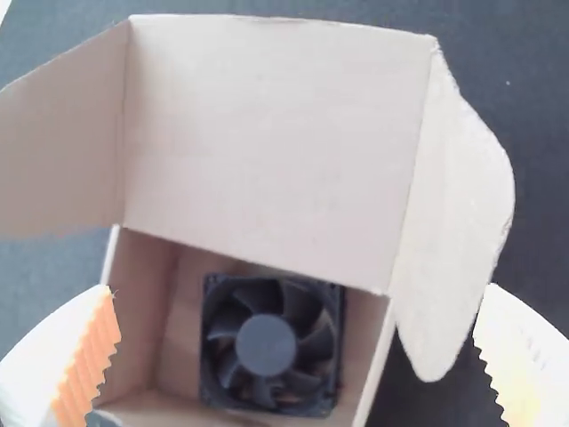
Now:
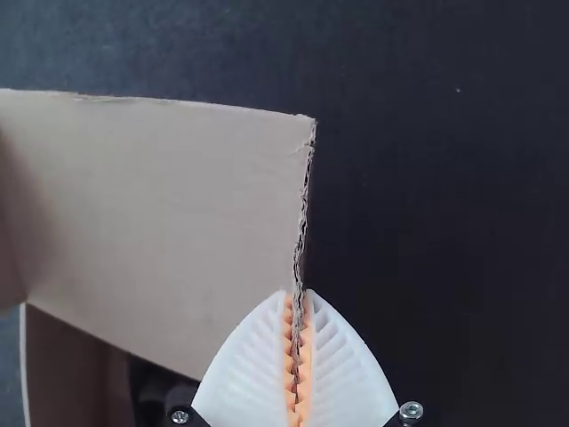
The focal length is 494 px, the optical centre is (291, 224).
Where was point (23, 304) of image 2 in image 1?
[117, 226]
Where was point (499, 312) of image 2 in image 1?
[533, 262]
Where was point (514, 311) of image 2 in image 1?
[545, 262]
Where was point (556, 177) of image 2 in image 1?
out of view
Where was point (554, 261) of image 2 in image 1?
out of view
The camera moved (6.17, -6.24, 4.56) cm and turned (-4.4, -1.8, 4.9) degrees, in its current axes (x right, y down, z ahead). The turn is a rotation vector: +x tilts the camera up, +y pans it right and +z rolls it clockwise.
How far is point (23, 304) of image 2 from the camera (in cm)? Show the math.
Same point in image 1: (117, 226)
Lens distortion: too large to triangulate
Depth ≈ 25.1 cm
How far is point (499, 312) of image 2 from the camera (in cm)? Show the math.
Same point in image 1: (533, 262)
Lens distortion: too large to triangulate
Depth ≈ 25.6 cm
